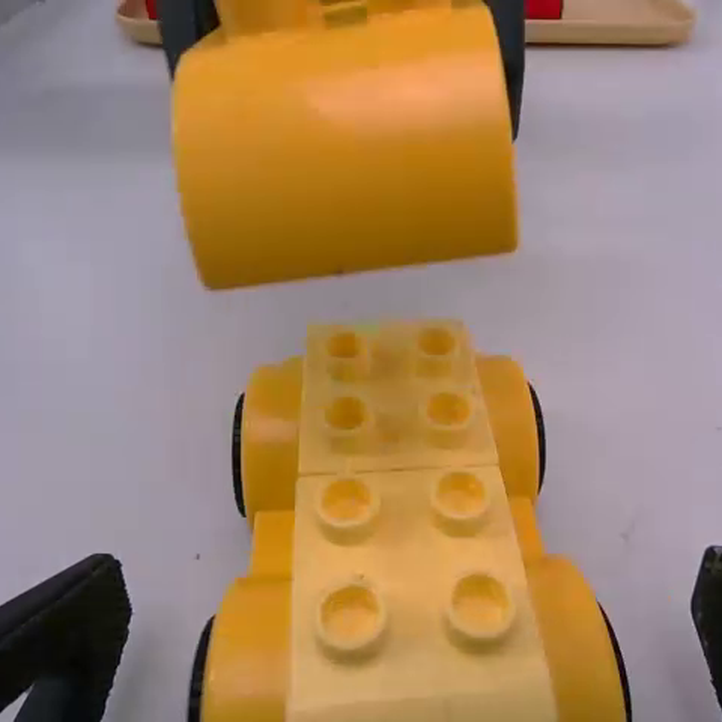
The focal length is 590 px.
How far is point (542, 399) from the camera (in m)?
0.158
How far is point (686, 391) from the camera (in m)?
0.161
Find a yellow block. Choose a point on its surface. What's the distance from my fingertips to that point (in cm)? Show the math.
Where the fingertips would meet: at (409, 584), depth ~ 9.5 cm
Yellow block: at (340, 128), depth ~ 5.4 cm
Ahead = object depth - fingertip depth = 5.4 - 9.5 = -4.1 cm
Right of the fingertips ~ -0.7 cm
Down from the fingertips ~ -5.7 cm
Distance = sqrt(ahead**2 + right**2 + down**2) = sqrt((-4.1)**2 + (-0.7)**2 + (-5.7)**2) = 7.1 cm
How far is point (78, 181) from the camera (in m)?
0.242
